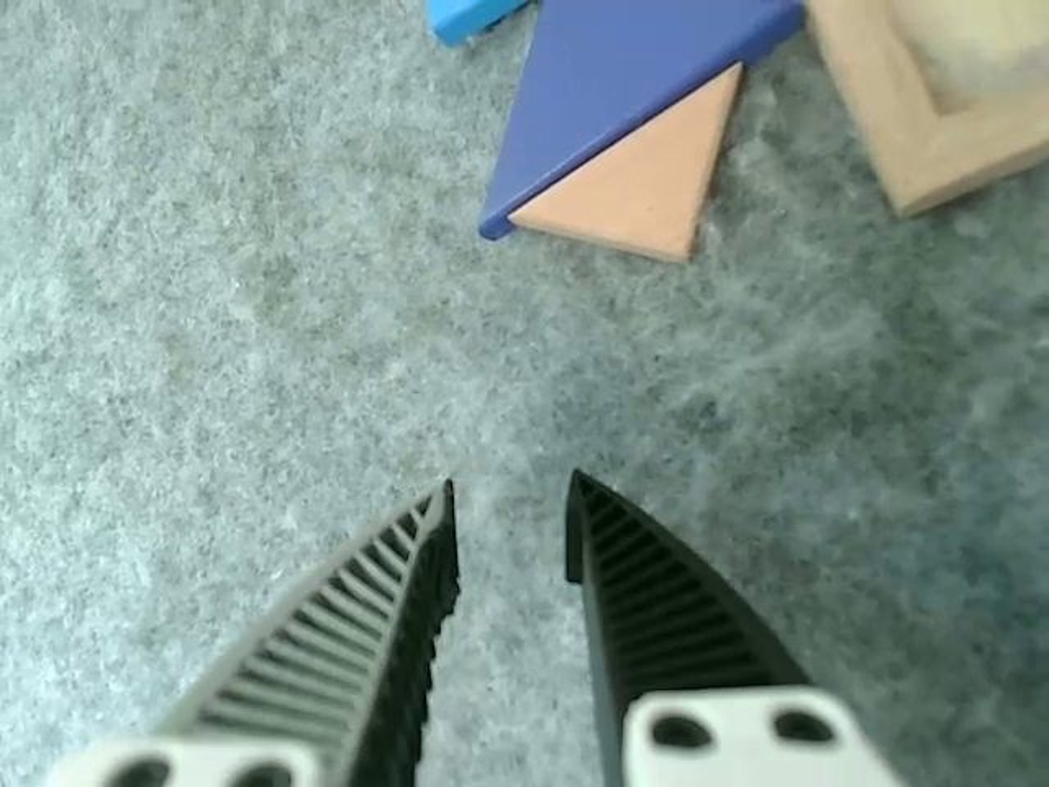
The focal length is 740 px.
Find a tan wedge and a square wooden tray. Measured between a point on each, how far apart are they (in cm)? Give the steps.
Tan wedge: at (631, 187), depth ≈ 13.2 cm
Square wooden tray: at (918, 138), depth ≈ 11.3 cm
Offset across the image ≈ 4.1 cm
Depth offset = 13.2 − 11.3 = 1.9 cm
Total distance = √(offset across the image² + depth offset²) = √(4.1² + 1.9²) = 4.5 cm
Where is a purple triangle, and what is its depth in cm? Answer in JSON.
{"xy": [640, 74], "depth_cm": 13.1}
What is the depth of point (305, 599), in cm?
9.4
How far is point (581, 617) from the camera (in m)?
0.141
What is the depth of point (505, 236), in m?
0.152
